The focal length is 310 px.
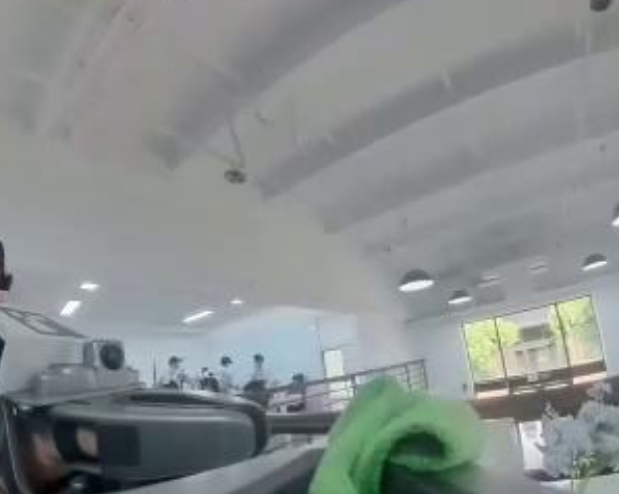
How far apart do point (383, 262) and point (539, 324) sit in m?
3.219

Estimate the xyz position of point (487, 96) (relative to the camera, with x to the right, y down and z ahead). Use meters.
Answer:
(1.823, -1.663, 2.924)

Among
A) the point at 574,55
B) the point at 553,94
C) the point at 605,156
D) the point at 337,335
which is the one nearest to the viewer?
the point at 574,55

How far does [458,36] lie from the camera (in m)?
2.400

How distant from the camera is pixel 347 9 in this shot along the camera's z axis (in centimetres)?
212.4

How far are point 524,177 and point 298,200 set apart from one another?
3.273 metres

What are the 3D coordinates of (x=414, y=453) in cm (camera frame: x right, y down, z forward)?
(3.2, 6.4, 8.0)

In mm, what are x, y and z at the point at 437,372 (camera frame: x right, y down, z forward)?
(2392, 2338, 5254)

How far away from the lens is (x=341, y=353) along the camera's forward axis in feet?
16.922

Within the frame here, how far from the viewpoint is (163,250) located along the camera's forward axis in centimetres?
332.3

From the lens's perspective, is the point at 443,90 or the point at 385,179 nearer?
the point at 443,90

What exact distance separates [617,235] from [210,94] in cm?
669.9

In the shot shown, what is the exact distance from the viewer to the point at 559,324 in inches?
181.01

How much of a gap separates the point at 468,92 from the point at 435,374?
15.532ft

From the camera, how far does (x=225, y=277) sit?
3.772m

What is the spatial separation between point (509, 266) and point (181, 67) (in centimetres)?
595.1

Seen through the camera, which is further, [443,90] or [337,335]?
[337,335]

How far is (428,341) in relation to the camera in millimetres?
5513

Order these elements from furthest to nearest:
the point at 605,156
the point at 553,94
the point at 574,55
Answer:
the point at 605,156 → the point at 553,94 → the point at 574,55

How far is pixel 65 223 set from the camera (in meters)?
2.656

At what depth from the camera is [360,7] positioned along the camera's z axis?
2104 millimetres

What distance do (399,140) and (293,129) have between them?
4.011 feet
